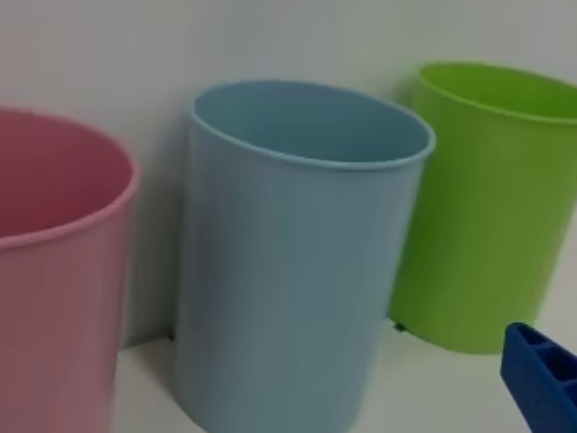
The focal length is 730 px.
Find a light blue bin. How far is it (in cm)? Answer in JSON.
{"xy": [292, 292], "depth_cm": 45.3}
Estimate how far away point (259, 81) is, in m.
0.550
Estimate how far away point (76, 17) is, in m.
0.464
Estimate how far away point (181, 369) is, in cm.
52.6
